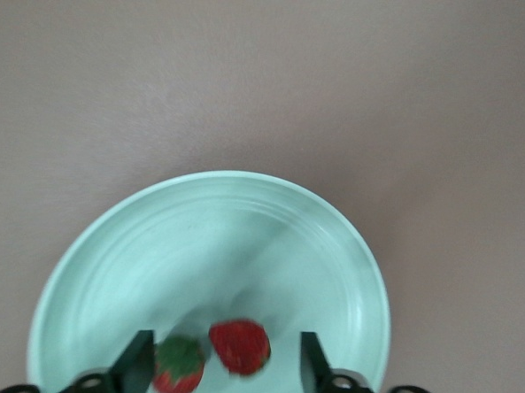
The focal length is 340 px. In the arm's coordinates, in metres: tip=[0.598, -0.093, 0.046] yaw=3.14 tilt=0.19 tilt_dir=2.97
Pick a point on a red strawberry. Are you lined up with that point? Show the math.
Red strawberry: at (241, 342)
Where the gripper would land: (221, 320)
Error right in the image ≈ 0.009 m
Error up in the image ≈ -0.008 m
Image right, in the arm's axes = (cos(yaw), sin(yaw)) = (cos(3.14), sin(3.14)) = (-1.000, 0.002)
Image up, in the arm's axes = (-sin(yaw), cos(yaw)) = (-0.002, -1.000)
Move = error right · image right + error up · image up = 0.009 · (-1.000, 0.002) + (-0.008) · (-0.002, -1.000) = (-0.009, 0.008) m
Goal = tip + move = (0.598, -0.093) + (-0.009, 0.008) = (0.589, -0.085) m
Distance to move = √((-0.009)² + 0.008²) = 0.012 m
Lined up (within 0.02 m)? 0.012 < 0.02, so yes
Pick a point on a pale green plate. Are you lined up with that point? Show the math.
Pale green plate: at (204, 248)
Where the gripper would land: (221, 320)
Error right in the image ≈ -0.007 m
Error up in the image ≈ 0.039 m
Image right, in the arm's axes = (cos(yaw), sin(yaw)) = (cos(3.14), sin(3.14)) = (-1.000, 0.002)
Image up, in the arm's axes = (-sin(yaw), cos(yaw)) = (-0.002, -1.000)
Move = error right · image right + error up · image up = -0.007 · (-1.000, 0.002) + 0.039 · (-0.002, -1.000) = (0.007, -0.039) m
Goal = tip + move = (0.598, -0.093) + (0.007, -0.039) = (0.605, -0.132) m
Distance to move = √(0.007² + (-0.039)²) = 0.040 m
Lined up (within 0.02 m)? 0.040 ≥ 0.02, so no
